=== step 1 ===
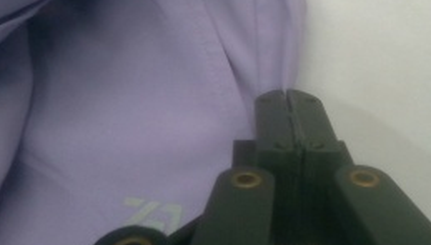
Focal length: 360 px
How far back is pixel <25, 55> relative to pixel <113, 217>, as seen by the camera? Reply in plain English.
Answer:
Estimated 1.7 inches.
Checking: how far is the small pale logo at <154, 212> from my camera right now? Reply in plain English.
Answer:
Roughly 4.3 inches.
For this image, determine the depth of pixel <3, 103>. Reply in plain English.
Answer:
It's about 5.7 inches away.
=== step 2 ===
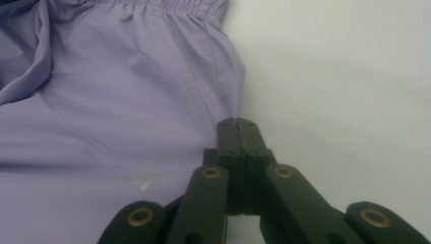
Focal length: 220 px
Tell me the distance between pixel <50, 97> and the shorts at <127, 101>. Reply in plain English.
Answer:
Straight line: 2.5 inches.
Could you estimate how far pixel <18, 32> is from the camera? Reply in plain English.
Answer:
About 7.2 inches.
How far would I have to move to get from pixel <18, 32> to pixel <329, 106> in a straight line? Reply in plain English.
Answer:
Around 9.8 inches.
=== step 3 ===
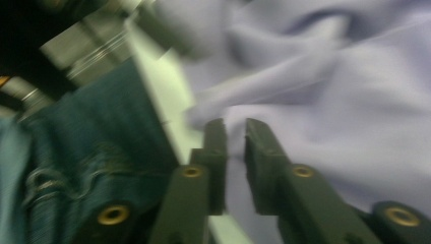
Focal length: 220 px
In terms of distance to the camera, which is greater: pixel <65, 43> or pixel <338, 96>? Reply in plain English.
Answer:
The more distant is pixel <65, 43>.
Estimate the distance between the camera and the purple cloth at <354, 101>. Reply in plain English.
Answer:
Close to 4.7 inches.
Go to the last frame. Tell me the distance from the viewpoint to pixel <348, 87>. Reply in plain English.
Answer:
Estimated at 4.9 inches.
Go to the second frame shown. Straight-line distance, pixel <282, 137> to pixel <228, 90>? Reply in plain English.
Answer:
They're about 1.8 inches apart.
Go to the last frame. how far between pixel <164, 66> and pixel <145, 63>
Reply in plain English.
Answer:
It comes to 0.9 inches.
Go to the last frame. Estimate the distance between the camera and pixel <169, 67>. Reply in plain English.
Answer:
Somewhere near 7.9 inches.
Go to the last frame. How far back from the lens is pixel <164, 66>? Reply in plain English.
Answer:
Around 8.0 inches.
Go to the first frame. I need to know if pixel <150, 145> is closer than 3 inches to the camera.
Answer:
No
